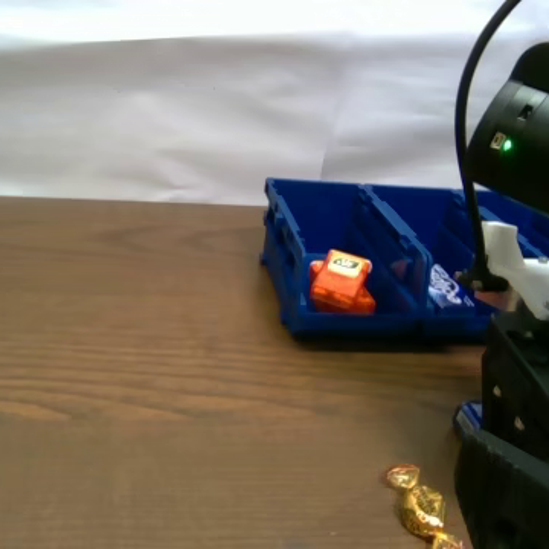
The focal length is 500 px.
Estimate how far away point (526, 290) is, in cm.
26.9
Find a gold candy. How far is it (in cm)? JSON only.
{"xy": [423, 502], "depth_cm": 27.4}
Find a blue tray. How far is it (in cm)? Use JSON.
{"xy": [398, 226], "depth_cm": 41.0}
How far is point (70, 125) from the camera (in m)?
0.57
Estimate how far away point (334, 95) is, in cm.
56.5
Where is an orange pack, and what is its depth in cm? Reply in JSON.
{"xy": [337, 292], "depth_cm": 39.5}
